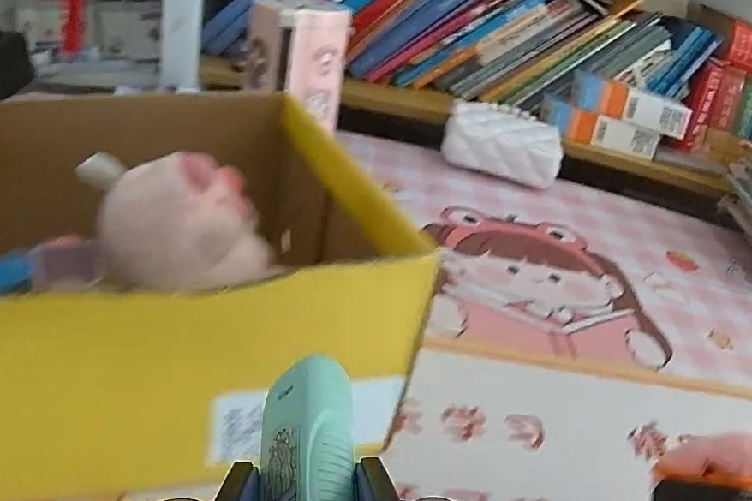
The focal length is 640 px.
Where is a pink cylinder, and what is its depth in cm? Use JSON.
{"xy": [301, 59], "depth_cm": 47.8}
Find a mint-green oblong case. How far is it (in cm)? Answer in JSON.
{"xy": [310, 484], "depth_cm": 12.8}
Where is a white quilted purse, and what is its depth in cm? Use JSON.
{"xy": [497, 144], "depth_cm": 62.0}
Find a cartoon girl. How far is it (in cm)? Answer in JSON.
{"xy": [551, 287], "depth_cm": 48.7}
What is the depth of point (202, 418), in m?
0.263
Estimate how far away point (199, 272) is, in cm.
30.0
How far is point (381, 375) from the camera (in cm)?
28.4
